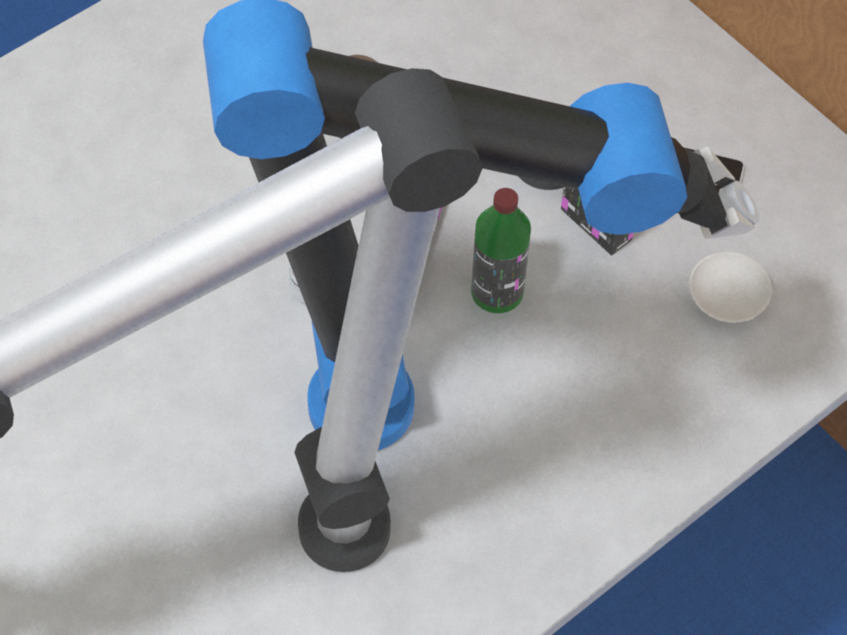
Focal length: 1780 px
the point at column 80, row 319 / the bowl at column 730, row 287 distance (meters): 1.1
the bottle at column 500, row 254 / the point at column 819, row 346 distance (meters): 0.4
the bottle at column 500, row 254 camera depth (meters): 2.2
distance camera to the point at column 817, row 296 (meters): 2.3
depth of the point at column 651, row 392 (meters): 2.2
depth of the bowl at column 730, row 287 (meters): 2.3
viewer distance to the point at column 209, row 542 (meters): 2.1
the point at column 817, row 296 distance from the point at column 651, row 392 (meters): 0.3
